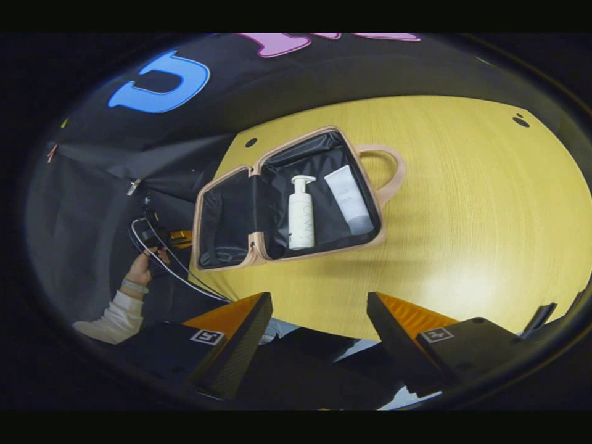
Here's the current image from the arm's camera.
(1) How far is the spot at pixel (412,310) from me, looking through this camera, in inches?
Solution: Depth: 3.6 in.
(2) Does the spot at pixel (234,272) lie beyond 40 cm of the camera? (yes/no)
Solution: Yes
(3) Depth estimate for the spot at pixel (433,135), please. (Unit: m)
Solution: Roughly 0.287 m from the viewpoint.
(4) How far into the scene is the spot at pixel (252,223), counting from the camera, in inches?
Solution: I'd say 14.6 in.
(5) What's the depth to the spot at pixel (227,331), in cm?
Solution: That's 8.1 cm.
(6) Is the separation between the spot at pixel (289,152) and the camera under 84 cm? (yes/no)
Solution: Yes
